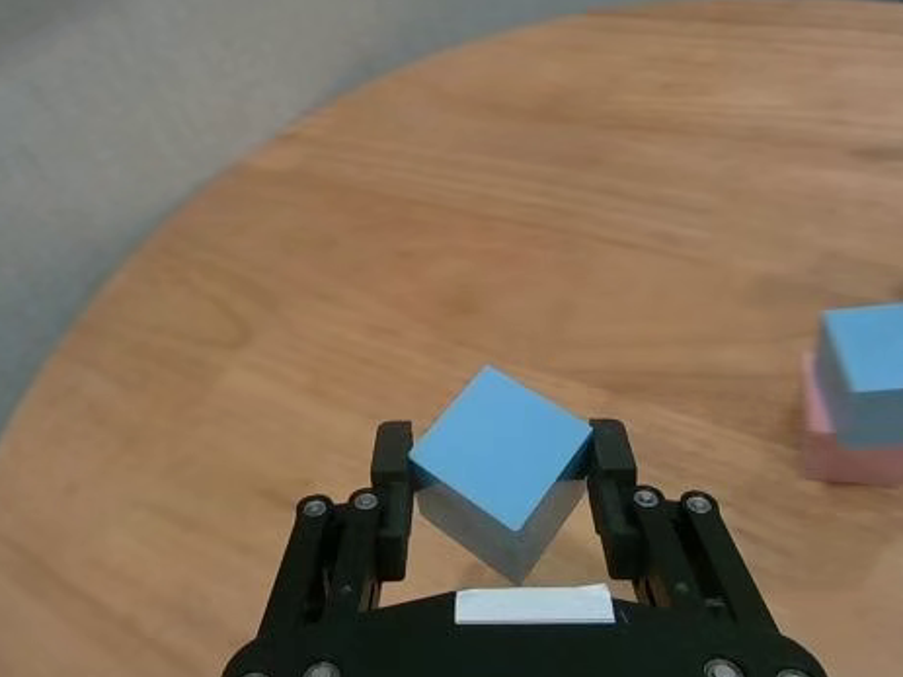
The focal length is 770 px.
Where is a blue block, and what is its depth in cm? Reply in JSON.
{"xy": [498, 461], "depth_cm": 16.0}
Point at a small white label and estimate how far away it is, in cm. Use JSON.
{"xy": [515, 603], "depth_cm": 11.8}
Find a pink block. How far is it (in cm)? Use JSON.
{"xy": [827, 461], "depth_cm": 24.2}
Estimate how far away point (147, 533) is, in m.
0.29
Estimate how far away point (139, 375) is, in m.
0.35
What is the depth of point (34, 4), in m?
0.36
